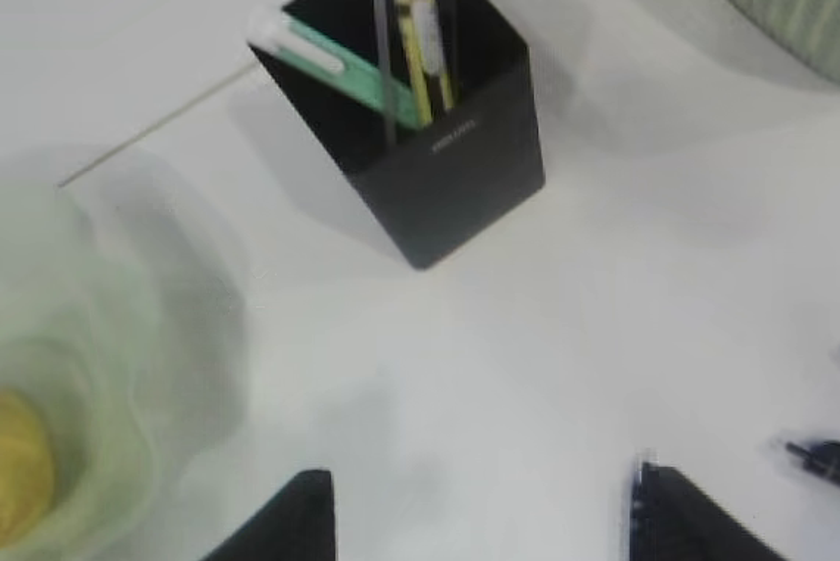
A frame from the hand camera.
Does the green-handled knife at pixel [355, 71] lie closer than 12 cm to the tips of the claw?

No

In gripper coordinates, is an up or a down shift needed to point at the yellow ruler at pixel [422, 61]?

Up

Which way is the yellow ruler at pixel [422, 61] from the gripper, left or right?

Left

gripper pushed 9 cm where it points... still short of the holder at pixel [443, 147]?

Yes

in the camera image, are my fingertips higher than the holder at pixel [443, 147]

No

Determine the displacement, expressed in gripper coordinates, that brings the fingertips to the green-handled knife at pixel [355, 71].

Left: 4.8 cm, then up: 6.5 cm, then forward: 19.1 cm

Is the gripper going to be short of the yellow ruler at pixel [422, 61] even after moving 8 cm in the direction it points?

Yes

